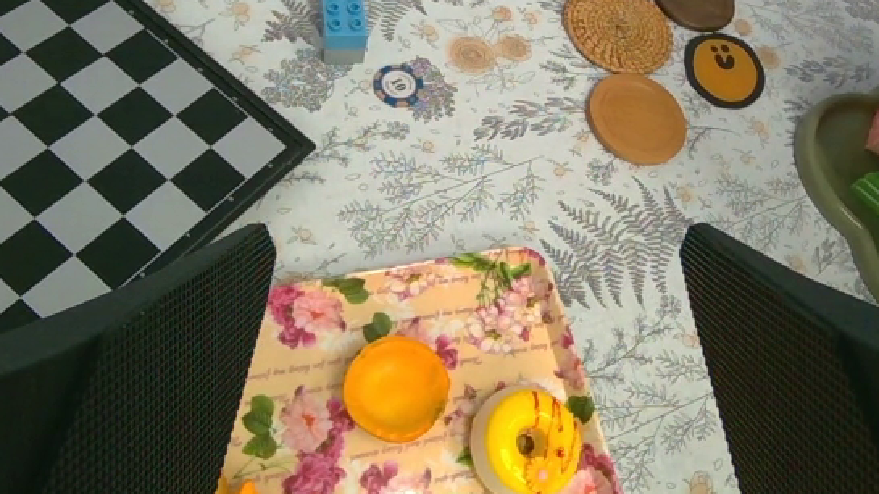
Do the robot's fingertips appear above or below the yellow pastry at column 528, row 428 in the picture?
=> above
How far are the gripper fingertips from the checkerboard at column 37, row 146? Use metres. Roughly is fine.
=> 0.42
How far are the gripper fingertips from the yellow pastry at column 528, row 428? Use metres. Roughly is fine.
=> 0.31
